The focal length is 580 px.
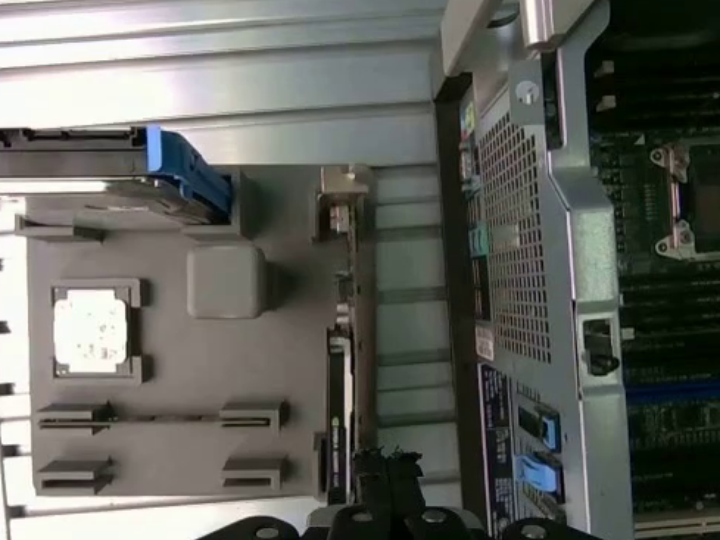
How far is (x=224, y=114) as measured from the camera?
0.373 metres

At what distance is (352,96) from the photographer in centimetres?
37.4

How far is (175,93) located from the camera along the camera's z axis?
0.373 meters

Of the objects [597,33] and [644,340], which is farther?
[644,340]

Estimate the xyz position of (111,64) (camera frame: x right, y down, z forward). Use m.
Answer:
(-0.159, -0.131, 0.373)

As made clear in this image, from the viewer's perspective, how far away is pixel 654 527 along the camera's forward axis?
0.341 metres

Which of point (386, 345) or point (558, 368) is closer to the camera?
point (558, 368)

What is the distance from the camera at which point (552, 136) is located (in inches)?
8.75

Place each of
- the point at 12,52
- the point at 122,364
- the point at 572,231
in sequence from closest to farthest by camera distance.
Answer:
the point at 572,231 → the point at 122,364 → the point at 12,52

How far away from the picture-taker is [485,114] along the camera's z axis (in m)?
0.304

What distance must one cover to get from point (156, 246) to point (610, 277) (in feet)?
0.876

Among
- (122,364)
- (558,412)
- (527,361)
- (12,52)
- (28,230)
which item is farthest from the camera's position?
(12,52)

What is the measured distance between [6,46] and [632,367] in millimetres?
442

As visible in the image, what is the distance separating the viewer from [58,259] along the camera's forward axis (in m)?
0.359

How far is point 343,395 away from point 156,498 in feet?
0.552

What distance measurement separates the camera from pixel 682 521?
0.340 metres

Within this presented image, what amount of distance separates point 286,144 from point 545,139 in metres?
0.193

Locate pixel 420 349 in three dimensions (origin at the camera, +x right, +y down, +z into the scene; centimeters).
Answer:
(3.9, 5.1, 37.0)

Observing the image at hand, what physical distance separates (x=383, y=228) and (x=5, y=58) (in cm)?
26.5

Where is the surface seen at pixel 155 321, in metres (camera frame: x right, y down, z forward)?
(-0.128, 0.032, 0.360)

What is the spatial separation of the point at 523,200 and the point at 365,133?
5.86 inches

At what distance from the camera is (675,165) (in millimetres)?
356
